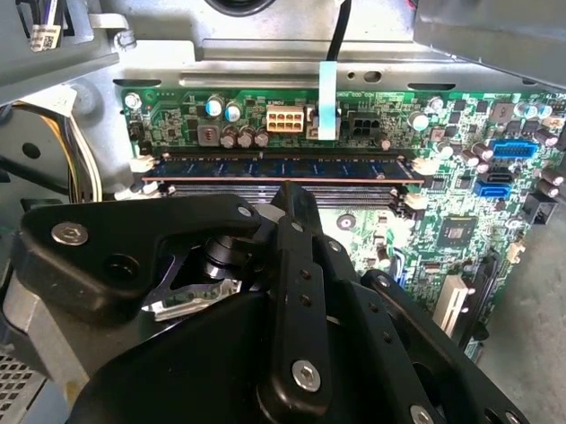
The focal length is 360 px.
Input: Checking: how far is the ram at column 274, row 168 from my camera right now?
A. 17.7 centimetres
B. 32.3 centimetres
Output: A.
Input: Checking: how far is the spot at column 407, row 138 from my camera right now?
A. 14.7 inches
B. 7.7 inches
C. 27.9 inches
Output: B.
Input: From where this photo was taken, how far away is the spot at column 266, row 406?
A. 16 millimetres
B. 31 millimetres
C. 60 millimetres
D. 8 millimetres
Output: C.
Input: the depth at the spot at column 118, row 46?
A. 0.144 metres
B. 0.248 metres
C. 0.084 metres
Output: A.
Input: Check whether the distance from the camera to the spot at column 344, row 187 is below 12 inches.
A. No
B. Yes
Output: B.
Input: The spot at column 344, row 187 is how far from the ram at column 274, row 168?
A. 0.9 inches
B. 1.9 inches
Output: B.
